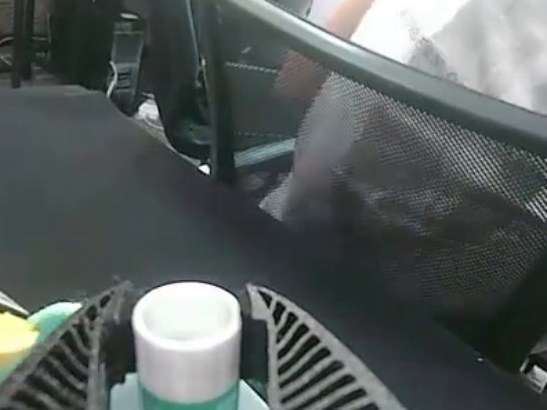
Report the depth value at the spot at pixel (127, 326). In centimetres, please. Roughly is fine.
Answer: 12cm
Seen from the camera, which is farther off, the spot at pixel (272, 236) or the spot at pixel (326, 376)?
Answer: The spot at pixel (272, 236)
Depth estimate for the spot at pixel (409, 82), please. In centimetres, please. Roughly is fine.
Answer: 43cm
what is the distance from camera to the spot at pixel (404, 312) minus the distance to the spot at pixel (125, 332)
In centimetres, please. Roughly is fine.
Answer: 39cm
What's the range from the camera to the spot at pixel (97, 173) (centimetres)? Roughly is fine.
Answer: 57cm
